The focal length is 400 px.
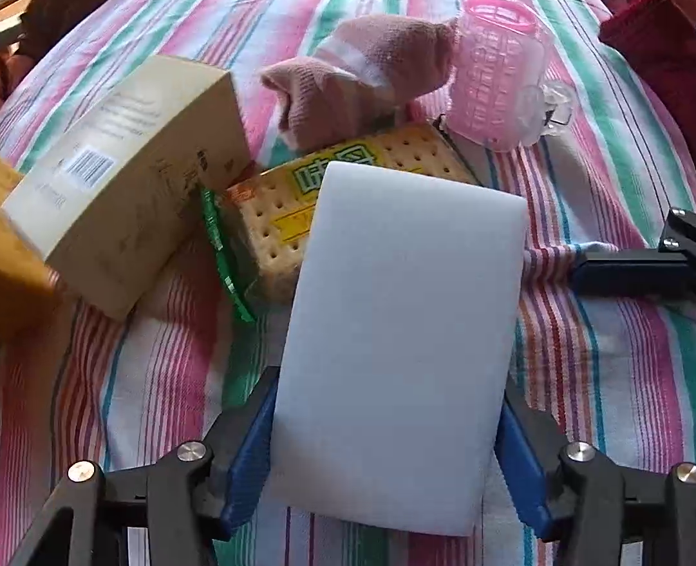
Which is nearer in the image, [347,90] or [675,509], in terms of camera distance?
[675,509]

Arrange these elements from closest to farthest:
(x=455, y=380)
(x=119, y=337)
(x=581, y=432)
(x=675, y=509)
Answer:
(x=675, y=509), (x=455, y=380), (x=581, y=432), (x=119, y=337)

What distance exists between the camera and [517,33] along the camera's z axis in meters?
0.12

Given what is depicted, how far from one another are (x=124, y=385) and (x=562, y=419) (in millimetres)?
158

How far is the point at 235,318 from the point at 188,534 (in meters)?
0.09

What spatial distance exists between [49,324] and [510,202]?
0.19m

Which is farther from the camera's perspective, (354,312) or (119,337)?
(119,337)

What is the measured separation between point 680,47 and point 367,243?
298mm

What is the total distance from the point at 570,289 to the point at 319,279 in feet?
0.33

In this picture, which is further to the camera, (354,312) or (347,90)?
(347,90)

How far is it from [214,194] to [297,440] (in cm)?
10.3

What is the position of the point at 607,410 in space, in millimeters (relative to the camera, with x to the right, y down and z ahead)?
(93, 48, 116)

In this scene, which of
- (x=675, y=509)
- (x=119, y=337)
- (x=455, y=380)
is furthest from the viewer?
(x=119, y=337)

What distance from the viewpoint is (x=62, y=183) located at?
108mm

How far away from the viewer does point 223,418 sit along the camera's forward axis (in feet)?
0.29

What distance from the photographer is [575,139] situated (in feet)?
0.56

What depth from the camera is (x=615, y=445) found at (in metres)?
0.11

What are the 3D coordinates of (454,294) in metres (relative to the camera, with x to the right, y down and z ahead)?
(0.026, 0.003, 0.096)

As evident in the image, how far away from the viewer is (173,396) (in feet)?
0.42

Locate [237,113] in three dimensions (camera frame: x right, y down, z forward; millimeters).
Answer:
(-46, -68, 147)

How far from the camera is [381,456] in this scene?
0.09 metres

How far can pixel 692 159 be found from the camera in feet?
0.62

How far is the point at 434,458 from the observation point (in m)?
0.09
